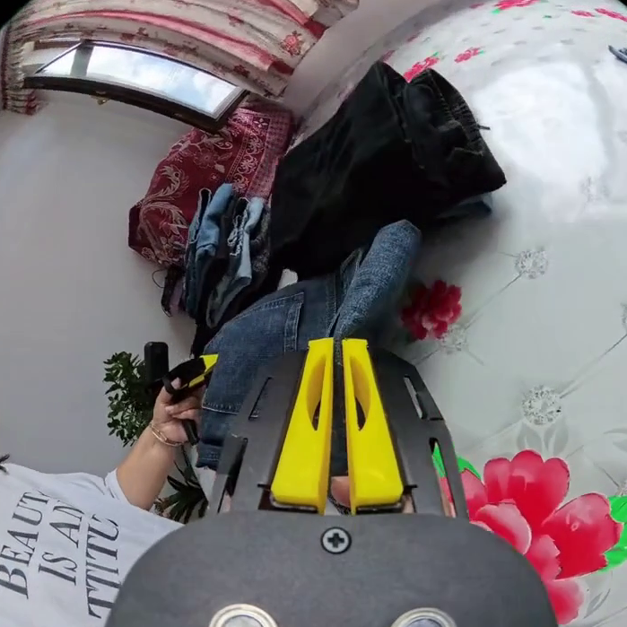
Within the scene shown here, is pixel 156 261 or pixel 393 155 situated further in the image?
pixel 156 261

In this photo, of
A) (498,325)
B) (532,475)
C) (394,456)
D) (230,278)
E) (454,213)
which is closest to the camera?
(394,456)

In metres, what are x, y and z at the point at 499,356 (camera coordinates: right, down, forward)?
(0.176, 0.036, 0.196)

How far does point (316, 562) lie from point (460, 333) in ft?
0.849

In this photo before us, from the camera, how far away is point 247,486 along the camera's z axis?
0.188 ft

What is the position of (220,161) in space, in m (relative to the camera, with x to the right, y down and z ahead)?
(-0.476, -0.779, 1.129)

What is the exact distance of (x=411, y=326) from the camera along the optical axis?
297mm

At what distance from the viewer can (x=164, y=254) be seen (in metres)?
1.130

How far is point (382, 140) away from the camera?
0.210m

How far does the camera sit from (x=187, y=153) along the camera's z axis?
42.27 inches

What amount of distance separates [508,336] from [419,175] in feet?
0.573

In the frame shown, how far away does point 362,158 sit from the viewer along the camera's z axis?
234 mm

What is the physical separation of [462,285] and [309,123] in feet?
4.288

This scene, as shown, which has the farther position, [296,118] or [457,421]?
[296,118]

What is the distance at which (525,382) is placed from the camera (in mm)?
168

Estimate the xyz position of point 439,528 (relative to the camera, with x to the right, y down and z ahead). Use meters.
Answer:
(0.028, 0.047, 0.038)

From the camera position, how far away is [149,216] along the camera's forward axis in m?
1.012

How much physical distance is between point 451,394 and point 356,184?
0.243 meters

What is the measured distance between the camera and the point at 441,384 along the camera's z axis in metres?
0.237

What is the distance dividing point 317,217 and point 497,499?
1.204 feet

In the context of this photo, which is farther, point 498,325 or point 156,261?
point 156,261

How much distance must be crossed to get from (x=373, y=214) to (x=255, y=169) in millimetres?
1160

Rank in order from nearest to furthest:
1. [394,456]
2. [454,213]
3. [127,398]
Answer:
[394,456], [454,213], [127,398]
